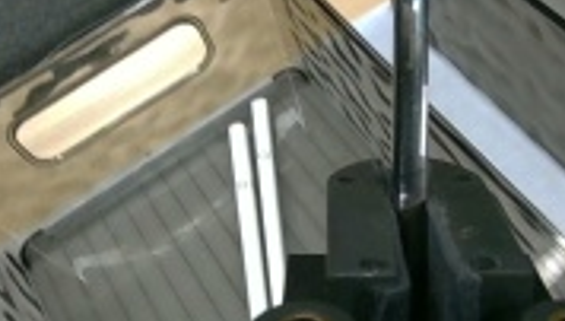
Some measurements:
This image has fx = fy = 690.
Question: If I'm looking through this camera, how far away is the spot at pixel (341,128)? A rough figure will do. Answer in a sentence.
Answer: The spot at pixel (341,128) has a depth from the camera of 12 inches.

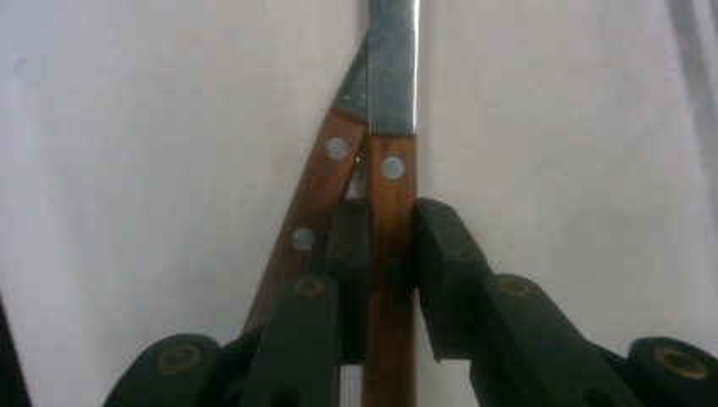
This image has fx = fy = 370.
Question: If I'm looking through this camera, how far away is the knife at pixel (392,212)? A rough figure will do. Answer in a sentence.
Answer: The knife at pixel (392,212) has a depth from the camera of 3 inches.

